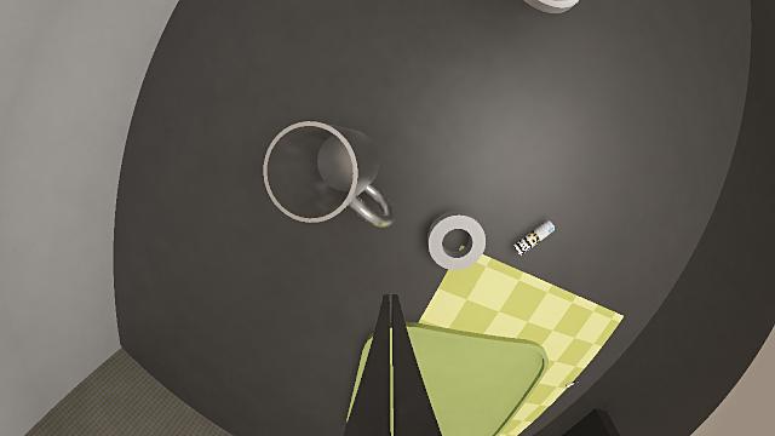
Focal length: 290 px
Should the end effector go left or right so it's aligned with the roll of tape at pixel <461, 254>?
Right

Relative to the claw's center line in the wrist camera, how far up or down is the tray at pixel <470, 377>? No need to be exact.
Down: 29 cm

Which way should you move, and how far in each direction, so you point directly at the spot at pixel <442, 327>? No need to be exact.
Right: 7 cm and down: 20 cm

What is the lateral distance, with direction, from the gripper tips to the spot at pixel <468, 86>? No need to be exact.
Right: 8 cm

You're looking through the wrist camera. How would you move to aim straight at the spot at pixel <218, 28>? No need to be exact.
Left: 22 cm and up: 16 cm

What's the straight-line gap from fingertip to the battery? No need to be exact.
23 cm

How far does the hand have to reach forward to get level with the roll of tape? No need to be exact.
16 cm

